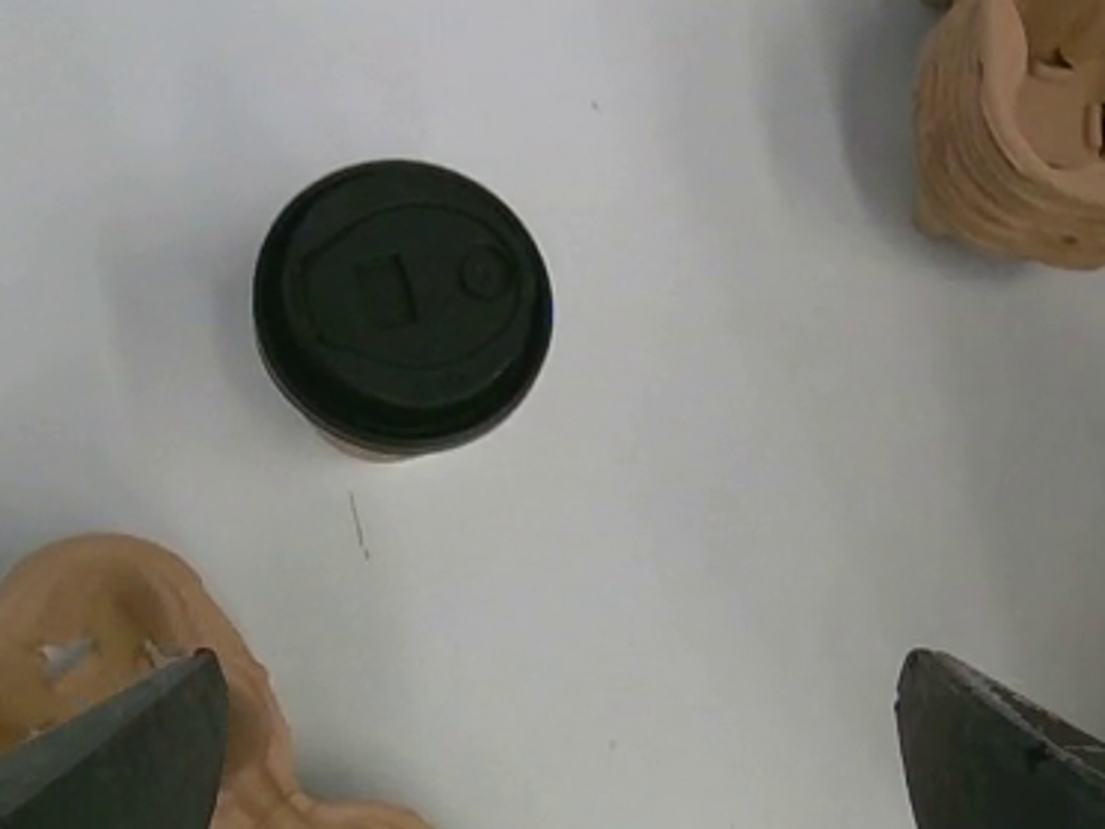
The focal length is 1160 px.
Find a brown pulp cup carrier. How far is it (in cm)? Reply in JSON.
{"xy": [1079, 75], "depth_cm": 45.9}
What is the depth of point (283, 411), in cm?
42.2
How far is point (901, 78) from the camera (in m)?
0.502
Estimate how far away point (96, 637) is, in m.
0.388
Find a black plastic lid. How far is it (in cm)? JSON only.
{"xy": [399, 292], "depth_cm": 33.3}
